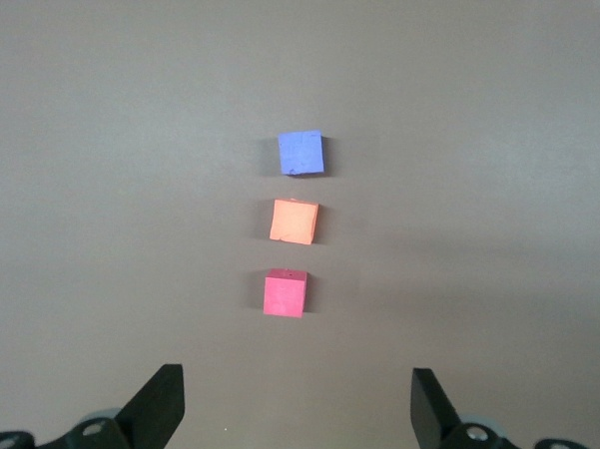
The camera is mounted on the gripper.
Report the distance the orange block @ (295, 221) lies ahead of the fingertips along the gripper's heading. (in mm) Around 416 mm to go.
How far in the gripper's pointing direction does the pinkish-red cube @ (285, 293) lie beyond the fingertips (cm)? About 42.6 cm along the axis.
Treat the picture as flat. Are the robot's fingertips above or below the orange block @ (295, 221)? The robot's fingertips appear below the orange block @ (295, 221) in the picture.
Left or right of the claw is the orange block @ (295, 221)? It's left for the orange block @ (295, 221).
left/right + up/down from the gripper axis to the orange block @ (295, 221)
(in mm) The in-plane displacement from the gripper axis to the orange block @ (295, 221) amounts to 31 mm to the left and 60 mm up.
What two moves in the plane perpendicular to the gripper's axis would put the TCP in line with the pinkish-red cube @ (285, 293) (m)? The gripper should go 0.048 m to the left and 0.052 m down.
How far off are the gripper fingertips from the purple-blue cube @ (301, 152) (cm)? Around 44.1 cm to the purple-blue cube @ (301, 152).
